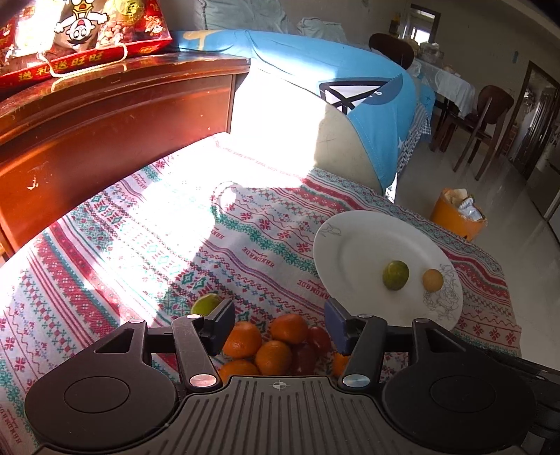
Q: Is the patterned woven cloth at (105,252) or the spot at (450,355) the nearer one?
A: The spot at (450,355)
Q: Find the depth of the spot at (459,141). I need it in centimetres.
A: 229.2 centimetres
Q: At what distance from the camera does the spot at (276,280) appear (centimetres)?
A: 26.3 centimetres
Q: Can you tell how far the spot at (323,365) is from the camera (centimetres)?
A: 20.5 centimetres
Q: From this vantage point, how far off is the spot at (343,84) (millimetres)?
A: 348 millimetres
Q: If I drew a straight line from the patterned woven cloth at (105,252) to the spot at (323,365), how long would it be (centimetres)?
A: 24.8 centimetres
